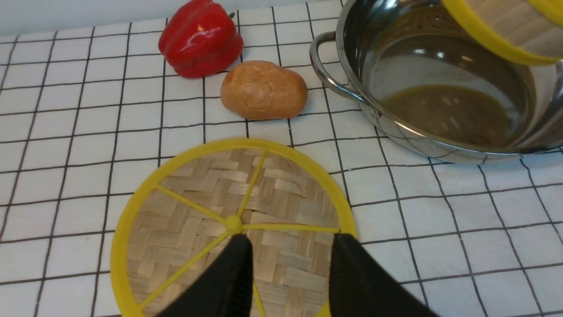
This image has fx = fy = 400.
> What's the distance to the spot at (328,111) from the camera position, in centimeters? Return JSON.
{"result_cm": 44.6}
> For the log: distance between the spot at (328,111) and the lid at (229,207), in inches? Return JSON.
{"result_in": 6.6}
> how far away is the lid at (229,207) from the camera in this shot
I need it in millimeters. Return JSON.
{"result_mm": 350}
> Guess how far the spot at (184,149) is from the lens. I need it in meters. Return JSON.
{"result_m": 0.420}
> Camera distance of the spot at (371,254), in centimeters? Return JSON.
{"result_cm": 36.1}
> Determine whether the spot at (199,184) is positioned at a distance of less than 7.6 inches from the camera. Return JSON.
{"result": false}
